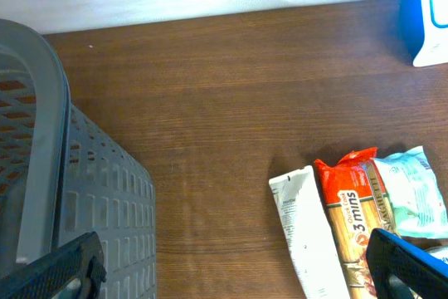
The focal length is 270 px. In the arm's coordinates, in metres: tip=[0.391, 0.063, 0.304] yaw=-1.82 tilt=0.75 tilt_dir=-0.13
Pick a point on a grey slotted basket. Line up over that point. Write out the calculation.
Grey slotted basket: pixel (39, 144)
Spot straight below the gripper: (258, 234)
Error right in the image ≈ -0.113 m
Error up in the image ≈ 0.049 m
Image right, in the arm's axes = (cos(yaw), sin(yaw)) = (cos(-1.82), sin(-1.82)) = (-0.247, -0.969)
Image up, in the arm's axes = (-sin(yaw), cos(yaw)) = (0.969, -0.247)
Move = error right * image right + error up * image up = -0.113 * (-0.247, -0.969) + 0.049 * (0.969, -0.247) = (0.075, 0.097) m
New position = tip + move = (0.391, 0.063) + (0.075, 0.097) = (0.466, 0.160) m
Distance to move = sqrt(0.075^2 + 0.097^2) = 0.123 m
Lined up to begin with (within 0.02 m)? 0.123 >= 0.02, so no
